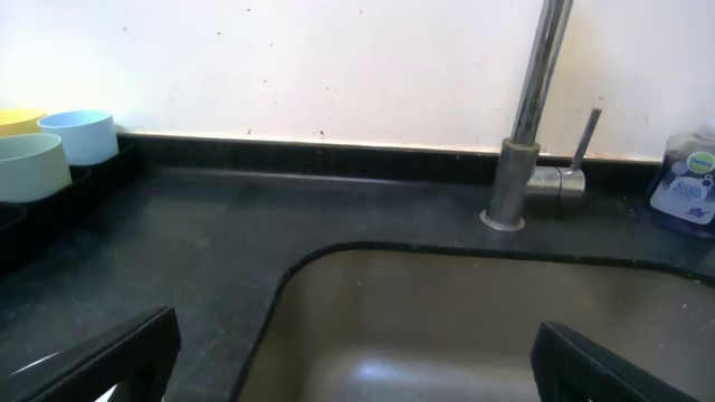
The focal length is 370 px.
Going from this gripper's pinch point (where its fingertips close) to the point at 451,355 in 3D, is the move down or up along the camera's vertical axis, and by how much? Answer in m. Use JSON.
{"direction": "down", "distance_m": 0.084}

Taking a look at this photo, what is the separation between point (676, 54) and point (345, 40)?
0.38 meters

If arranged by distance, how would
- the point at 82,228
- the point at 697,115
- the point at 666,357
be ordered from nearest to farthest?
the point at 666,357 < the point at 82,228 < the point at 697,115

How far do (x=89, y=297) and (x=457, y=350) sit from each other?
0.31 m

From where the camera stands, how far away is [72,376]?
0.07m

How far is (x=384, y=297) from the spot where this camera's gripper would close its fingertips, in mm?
234

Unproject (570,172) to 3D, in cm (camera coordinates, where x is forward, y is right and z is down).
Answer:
(38.3, 22.6, -3.4)

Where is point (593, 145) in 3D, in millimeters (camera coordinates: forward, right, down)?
(467, 306, -76)

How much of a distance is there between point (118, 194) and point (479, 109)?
469mm

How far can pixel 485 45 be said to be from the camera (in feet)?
1.39

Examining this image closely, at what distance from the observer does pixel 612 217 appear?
419 mm

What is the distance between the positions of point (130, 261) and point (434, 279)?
0.29 meters

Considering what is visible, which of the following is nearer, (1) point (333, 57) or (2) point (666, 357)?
(2) point (666, 357)

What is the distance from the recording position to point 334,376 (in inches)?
10.80

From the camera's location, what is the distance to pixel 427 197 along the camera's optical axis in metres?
0.46

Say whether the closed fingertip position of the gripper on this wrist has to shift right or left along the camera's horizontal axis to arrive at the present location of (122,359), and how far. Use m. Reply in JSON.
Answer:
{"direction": "left", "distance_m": 0.049}

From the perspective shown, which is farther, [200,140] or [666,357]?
[200,140]

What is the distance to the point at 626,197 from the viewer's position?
459 mm

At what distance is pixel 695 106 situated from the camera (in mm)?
433

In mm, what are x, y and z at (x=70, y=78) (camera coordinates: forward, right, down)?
(494, -388, -172)

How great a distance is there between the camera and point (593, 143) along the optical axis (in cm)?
46.6

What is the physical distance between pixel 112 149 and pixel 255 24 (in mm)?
244

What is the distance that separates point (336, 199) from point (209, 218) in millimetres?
150

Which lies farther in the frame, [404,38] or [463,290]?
[404,38]

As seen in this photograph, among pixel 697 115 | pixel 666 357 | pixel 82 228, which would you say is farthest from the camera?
pixel 697 115

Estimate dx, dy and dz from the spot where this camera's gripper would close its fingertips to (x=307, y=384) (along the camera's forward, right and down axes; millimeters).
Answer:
(171, -36, 98)

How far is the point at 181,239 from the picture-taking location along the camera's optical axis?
38.2 cm
